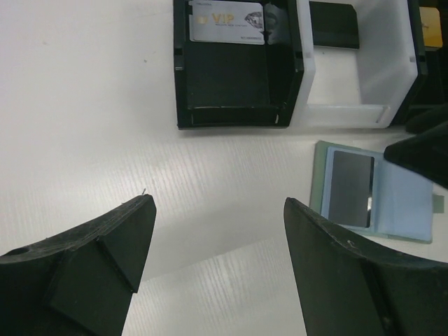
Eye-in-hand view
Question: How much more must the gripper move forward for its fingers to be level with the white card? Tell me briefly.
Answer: Around 27.9 cm to go.

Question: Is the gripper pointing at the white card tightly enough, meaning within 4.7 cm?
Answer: Yes.

